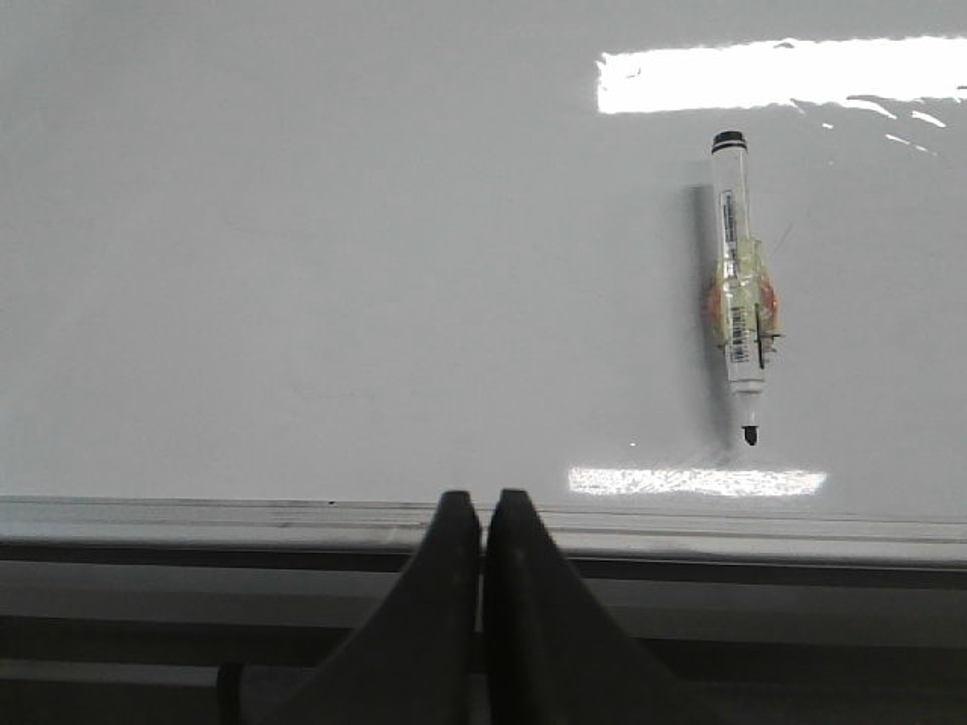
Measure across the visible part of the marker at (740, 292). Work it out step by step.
Physical size ≈ 13.6 cm
Opposite edges: (728, 131), (753, 444)
Size in the image = √((753 - 728)² + (444 - 131)²) = 314 px
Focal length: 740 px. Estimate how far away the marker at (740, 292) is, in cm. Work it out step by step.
Distance from the camera = focal length × physical size / size in the image = 740 × 13.6 / 314 = 32.1 cm
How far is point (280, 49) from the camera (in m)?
0.39
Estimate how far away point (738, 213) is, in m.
0.32
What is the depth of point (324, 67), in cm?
38.7
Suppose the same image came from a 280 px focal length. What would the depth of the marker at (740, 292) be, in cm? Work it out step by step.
Distance from the camera = focal length × physical size / size in the image = 280 × 13.6 / 314 = 12.1 cm
